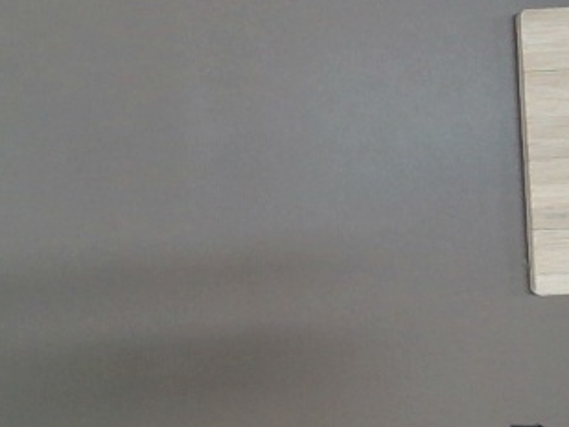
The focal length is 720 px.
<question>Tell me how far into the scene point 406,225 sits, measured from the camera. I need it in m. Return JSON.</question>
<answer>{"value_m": 0.594}</answer>
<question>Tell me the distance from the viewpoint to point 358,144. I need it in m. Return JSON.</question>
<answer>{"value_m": 0.594}</answer>
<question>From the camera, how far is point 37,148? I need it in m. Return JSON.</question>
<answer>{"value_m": 0.619}</answer>
